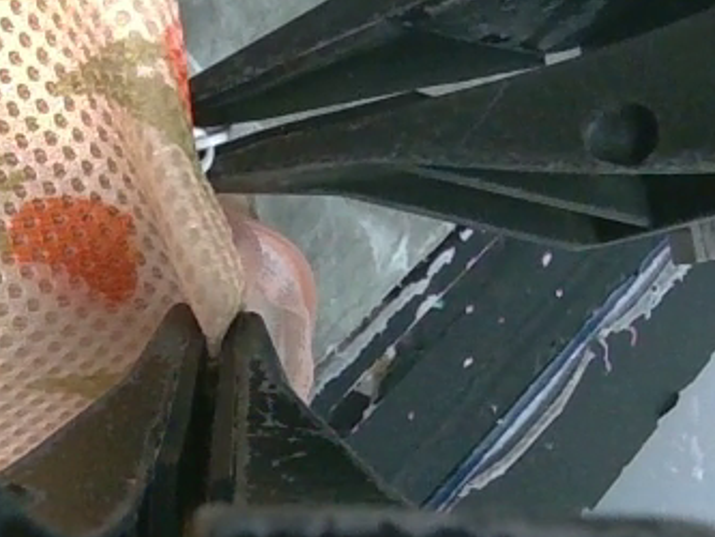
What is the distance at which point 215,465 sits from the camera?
0.285 feet

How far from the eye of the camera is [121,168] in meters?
0.140

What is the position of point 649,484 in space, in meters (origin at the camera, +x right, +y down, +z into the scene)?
(0.100, 0.075, 0.339)

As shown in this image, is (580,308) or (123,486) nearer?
(123,486)

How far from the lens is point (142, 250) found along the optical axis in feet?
0.472

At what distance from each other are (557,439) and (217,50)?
0.553 feet

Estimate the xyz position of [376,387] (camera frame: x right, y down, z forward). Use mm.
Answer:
(5, 33, 263)

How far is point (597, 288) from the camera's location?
0.307m

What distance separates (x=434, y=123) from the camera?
0.136 metres

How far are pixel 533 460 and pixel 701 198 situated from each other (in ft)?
0.541

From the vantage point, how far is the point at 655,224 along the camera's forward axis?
16.6cm

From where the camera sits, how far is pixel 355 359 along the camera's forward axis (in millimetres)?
257

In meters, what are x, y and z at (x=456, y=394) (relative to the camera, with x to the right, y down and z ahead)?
(0.028, 0.037, 0.280)

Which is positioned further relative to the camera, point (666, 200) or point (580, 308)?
point (580, 308)

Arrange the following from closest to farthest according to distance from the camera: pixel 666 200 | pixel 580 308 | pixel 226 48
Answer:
pixel 666 200 → pixel 226 48 → pixel 580 308

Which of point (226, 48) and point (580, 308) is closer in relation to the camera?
point (226, 48)

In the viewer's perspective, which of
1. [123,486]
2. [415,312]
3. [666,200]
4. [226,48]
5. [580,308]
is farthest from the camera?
[580,308]

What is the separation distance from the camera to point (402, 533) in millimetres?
35

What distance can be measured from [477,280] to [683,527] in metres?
0.242

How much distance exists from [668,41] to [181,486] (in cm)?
7.7

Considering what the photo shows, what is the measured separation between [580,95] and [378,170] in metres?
0.049

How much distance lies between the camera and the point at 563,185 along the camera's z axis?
6.31 inches

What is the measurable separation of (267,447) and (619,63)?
0.066m
